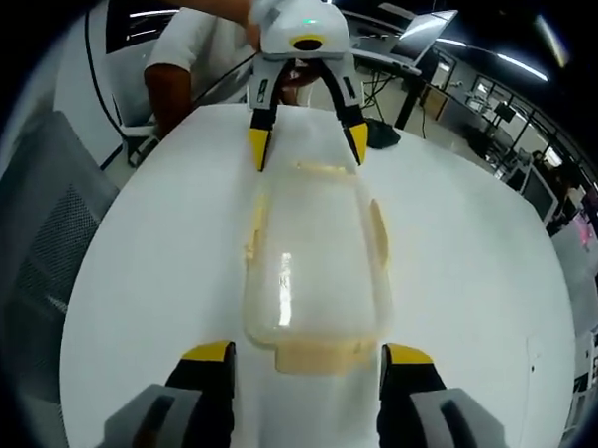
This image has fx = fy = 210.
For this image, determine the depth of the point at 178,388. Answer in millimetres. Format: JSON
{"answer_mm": 52}
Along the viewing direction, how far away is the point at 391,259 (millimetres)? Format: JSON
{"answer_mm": 179}
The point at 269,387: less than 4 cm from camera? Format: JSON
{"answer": false}
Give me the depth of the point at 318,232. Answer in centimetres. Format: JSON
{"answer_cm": 18.7}
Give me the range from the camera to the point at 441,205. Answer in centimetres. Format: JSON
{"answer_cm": 24.7}
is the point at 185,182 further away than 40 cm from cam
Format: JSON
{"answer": false}
